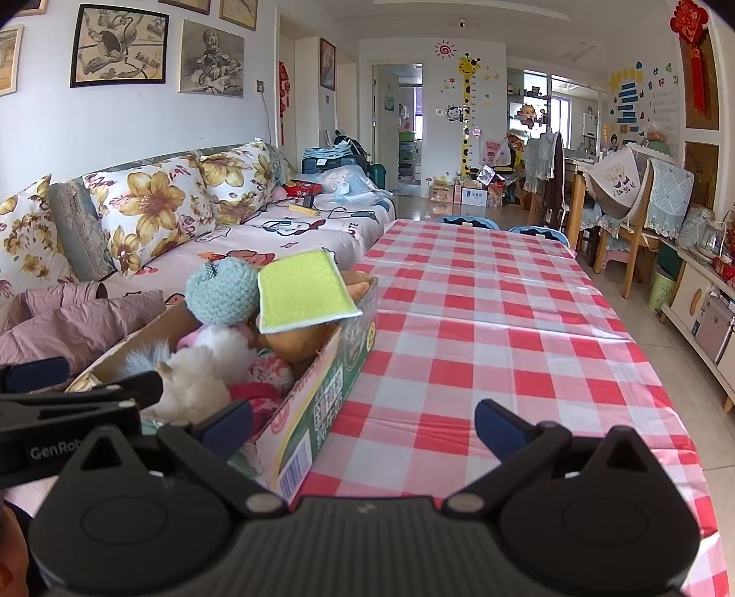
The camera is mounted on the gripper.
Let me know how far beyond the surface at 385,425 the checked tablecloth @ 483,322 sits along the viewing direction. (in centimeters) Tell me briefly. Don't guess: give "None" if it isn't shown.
18.2 cm behind.

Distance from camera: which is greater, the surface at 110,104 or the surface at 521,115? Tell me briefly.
The surface at 521,115 is more distant.

